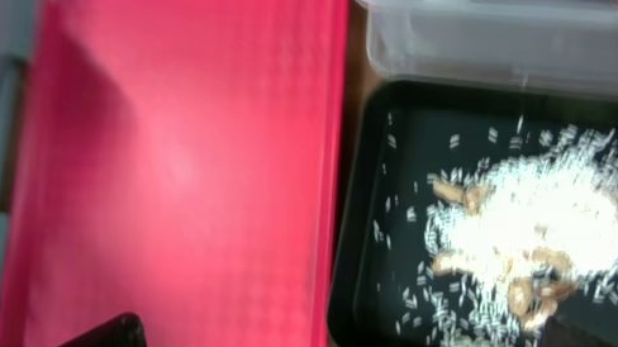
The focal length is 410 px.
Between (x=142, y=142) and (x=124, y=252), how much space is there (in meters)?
0.096

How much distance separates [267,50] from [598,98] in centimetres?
24.2

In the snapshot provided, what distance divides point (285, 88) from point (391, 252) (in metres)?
0.154

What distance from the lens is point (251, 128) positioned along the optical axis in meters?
0.340

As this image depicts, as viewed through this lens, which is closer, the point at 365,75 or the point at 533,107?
the point at 533,107

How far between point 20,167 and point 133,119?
118mm

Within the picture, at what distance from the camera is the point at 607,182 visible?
0.252 metres

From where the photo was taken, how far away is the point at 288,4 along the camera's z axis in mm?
344

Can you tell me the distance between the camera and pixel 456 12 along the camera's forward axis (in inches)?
8.02

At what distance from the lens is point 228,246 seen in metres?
0.332

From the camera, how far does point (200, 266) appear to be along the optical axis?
33.8 cm

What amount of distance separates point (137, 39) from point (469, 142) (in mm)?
303

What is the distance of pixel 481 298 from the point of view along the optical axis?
0.883 feet

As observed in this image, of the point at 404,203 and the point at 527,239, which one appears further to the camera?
the point at 404,203

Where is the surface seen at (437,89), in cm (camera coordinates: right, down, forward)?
(8.5, -5.6, 26.6)

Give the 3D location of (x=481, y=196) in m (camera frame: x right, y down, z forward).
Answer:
(0.120, 0.016, 0.276)

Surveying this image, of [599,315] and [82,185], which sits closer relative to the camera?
[599,315]

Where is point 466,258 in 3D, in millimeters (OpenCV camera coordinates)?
(108, 59, 273)

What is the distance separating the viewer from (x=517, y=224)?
0.265 m

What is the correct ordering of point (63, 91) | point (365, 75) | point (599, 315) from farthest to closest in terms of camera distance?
point (63, 91) > point (365, 75) > point (599, 315)

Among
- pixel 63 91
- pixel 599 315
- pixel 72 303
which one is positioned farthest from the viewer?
pixel 63 91

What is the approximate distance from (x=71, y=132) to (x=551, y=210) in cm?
40.7

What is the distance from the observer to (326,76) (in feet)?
1.068
